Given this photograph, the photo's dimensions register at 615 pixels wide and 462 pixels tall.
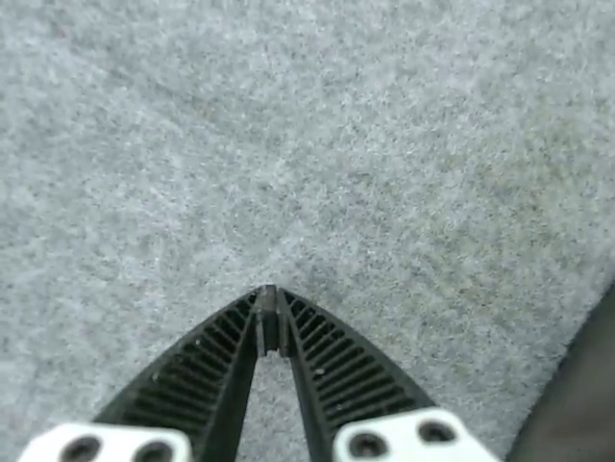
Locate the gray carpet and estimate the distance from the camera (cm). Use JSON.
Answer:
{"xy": [317, 134], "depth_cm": 14.4}

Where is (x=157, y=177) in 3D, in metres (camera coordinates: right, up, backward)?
(-0.045, 0.016, -0.140)

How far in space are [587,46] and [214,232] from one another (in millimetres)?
142

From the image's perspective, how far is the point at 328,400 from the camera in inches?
3.32

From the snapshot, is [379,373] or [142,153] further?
[142,153]

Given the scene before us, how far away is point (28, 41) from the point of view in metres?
0.135

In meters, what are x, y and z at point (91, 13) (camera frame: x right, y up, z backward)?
(-0.064, 0.066, -0.136)

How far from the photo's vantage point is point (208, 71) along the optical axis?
14.0cm

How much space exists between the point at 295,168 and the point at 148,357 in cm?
7.7

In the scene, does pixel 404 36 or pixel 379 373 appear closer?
pixel 379 373

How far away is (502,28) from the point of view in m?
0.148

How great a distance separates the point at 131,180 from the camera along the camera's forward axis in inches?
5.47

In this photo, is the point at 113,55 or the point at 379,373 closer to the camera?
the point at 379,373

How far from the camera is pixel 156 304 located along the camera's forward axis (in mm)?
141

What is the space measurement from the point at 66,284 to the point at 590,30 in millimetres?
194

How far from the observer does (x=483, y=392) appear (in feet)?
0.502

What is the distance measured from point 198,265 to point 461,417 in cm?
10.4

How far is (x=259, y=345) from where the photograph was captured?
11.6cm
